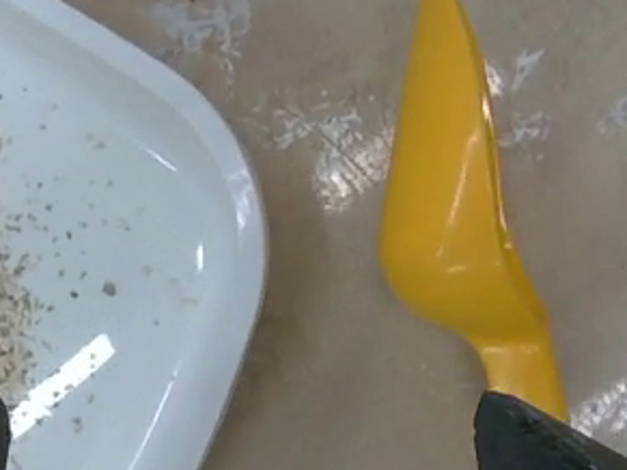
Estimate how far from the lens the spot at [414, 169] is. (Unit: inches)
=> 10.0
Work out how far the spot at [317, 333] is from the spot at [421, 108]. (Unit: inches)
=> 3.8
Could you figure out which of the spot at [421, 108] and the spot at [345, 52] is farther away?
=> spot at [345, 52]
Does the gap between the lens and the spot at [106, 156] exceed 6 in? Return a boolean.
=> true
What distance is the spot at [485, 199] from the camera at (inches)?
=> 9.6
distance camera the spot at [317, 333]
(Unit: inches)
=> 12.2
